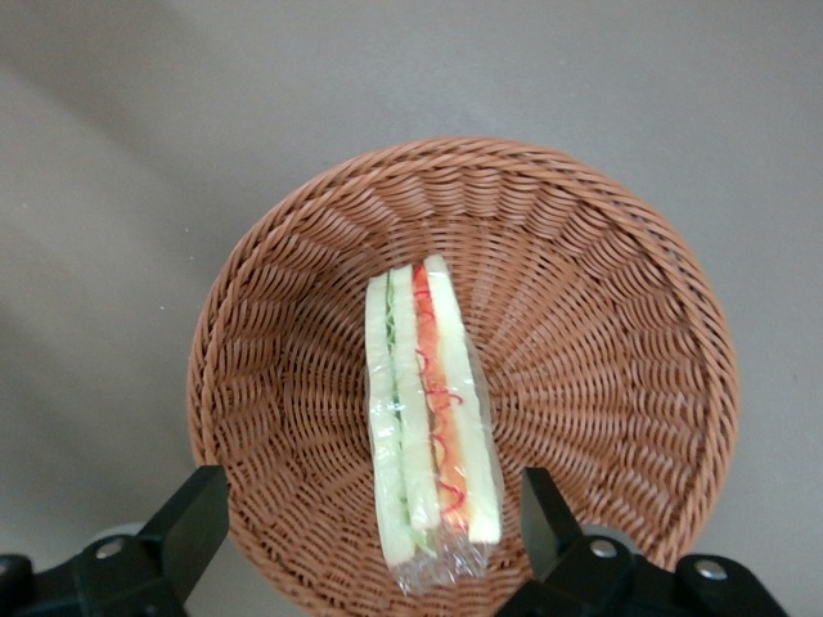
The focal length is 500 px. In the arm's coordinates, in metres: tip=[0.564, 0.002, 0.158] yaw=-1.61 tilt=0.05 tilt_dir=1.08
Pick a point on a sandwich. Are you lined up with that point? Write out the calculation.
Sandwich: pixel (428, 423)
Spot straight below the gripper: (393, 408)
Error right in the image ≈ 0.016 m
Error up in the image ≈ -0.004 m
Image right, in the arm's axes = (cos(yaw), sin(yaw)) = (cos(-1.61), sin(-1.61)) = (-0.039, -0.999)
Image up, in the arm's axes = (-sin(yaw), cos(yaw)) = (0.999, -0.039)
Move = error right × image right + error up × image up = 0.016 × (-0.039, -0.999) + (-0.004) × (0.999, -0.039) = (-0.005, -0.016) m
Goal = tip + move = (0.564, 0.002) + (-0.005, -0.016) = (0.559, -0.014) m
Distance to move = √((-0.005)² + (-0.016)²) = 0.017 m
Lined up (within 0.02 m)? 0.017 < 0.02, so yes
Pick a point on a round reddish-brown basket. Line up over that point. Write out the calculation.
Round reddish-brown basket: pixel (605, 334)
Spot straight below the gripper: (393, 408)
Error right in the image ≈ 0.119 m
Error up in the image ≈ 0.021 m
Image right, in the arm's axes = (cos(yaw), sin(yaw)) = (cos(-1.61), sin(-1.61)) = (-0.039, -0.999)
Image up, in the arm's axes = (-sin(yaw), cos(yaw)) = (0.999, -0.039)
Move = error right × image right + error up × image up = 0.119 × (-0.039, -0.999) + 0.021 × (0.999, -0.039) = (0.016, -0.120) m
Goal = tip + move = (0.564, 0.002) + (0.016, -0.120) = (0.580, -0.118) m
Distance to move = √(0.016² + (-0.120)²) = 0.121 m
Lined up already (within 0.02 m)? 0.121 ≥ 0.02, so no
